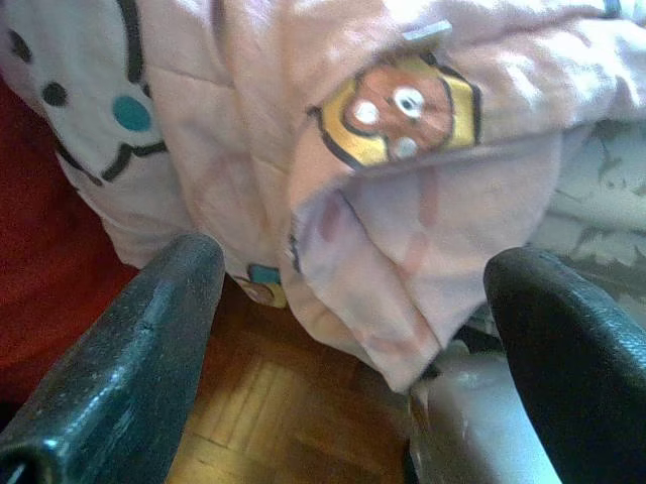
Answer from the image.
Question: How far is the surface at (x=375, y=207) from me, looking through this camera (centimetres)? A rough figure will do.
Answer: 21 cm

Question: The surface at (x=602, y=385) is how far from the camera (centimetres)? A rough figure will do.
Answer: 6 cm

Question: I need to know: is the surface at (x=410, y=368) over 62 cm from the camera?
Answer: Nope

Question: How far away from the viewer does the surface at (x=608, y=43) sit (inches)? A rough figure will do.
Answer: 7 in

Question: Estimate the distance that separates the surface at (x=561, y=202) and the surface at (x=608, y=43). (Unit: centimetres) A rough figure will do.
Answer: 9 cm

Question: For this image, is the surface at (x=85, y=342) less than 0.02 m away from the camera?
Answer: Nope

